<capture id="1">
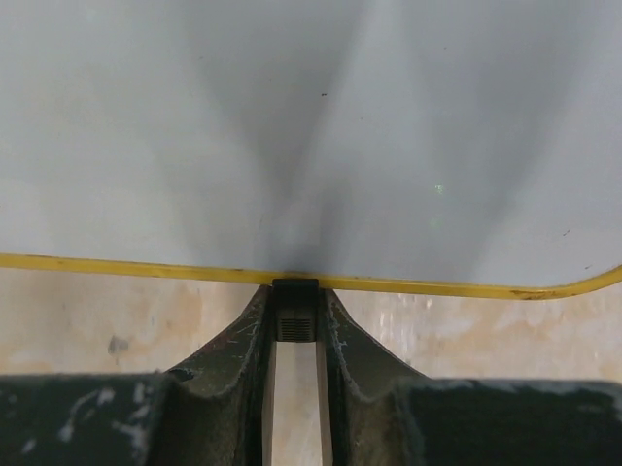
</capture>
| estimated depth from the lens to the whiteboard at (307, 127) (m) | 0.081 |
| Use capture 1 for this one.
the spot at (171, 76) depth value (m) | 0.074 |
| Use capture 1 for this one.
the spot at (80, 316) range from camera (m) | 0.155 |
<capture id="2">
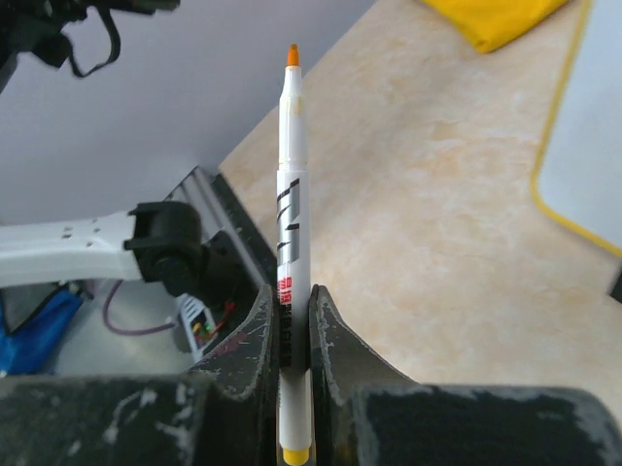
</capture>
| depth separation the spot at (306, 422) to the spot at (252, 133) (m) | 0.592 |
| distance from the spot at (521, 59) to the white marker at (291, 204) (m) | 0.445 |
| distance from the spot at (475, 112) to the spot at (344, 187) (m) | 0.170 |
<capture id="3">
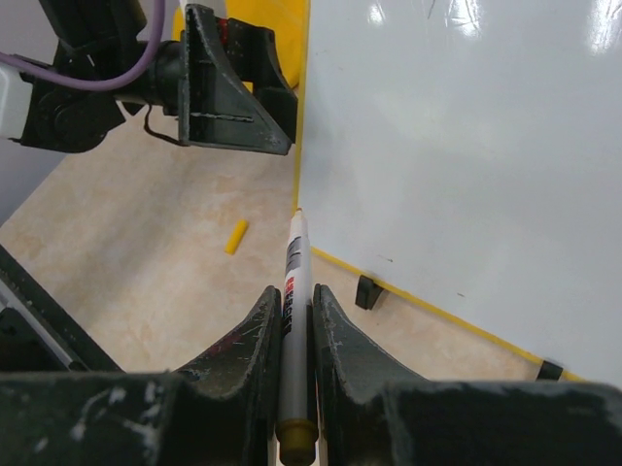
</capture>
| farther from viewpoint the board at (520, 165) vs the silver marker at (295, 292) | board |
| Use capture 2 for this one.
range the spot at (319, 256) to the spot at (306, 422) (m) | 0.366 |
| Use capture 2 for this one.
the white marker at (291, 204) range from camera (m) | 0.124 |
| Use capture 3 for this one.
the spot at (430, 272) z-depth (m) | 0.343 |
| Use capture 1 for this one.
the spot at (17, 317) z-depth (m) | 0.154 |
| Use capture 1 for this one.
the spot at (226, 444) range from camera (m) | 0.052 |
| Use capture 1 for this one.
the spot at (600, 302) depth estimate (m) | 0.169 |
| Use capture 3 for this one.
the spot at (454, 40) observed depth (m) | 0.262 |
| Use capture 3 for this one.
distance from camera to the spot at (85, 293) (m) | 0.525 |
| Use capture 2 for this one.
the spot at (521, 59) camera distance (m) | 0.455 |
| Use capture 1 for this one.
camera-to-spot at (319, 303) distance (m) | 0.123 |
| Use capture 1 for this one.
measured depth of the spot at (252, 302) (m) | 0.125 |
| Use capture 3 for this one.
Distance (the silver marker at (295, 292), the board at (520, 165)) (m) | 0.204 |
